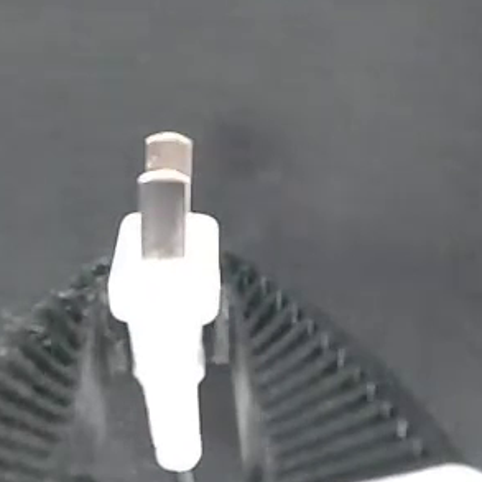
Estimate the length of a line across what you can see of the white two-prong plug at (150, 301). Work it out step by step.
Real span ≈ 1.7 cm
Edges: (109, 301), (219, 301)
Span in the image = 219 − 109 = 110 px
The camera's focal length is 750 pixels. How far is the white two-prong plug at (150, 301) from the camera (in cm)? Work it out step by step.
Distance from the camera = focal length × real span / span in the image = 750 × 1.7 / 110 = 11.6 cm
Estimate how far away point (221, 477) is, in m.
0.149
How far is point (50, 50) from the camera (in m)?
0.120
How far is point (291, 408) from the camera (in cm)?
9.1
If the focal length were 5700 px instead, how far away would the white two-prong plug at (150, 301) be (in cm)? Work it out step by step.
Distance from the camera = focal length × real span / span in the image = 5700 × 1.7 / 110 = 88.1 cm
